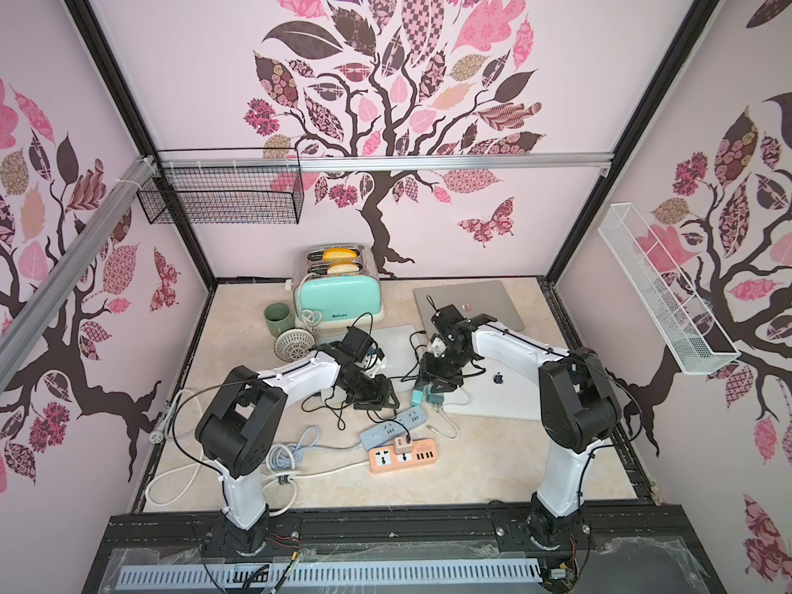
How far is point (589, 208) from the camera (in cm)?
103.3
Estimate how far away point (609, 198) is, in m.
1.001
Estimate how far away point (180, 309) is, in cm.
107.9
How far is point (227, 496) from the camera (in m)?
0.577
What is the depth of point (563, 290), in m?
1.235
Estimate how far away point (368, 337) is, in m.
0.792
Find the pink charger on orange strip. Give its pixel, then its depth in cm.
(401, 446), 80.6 cm
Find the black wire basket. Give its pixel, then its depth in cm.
(263, 183), 95.2 cm
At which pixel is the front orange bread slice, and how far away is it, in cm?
(337, 268), 99.8 cm
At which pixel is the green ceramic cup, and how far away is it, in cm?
(278, 318), 107.4 cm
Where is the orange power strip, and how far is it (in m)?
(423, 452), 0.837 m
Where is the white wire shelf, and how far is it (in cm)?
(642, 266), 87.3 cm
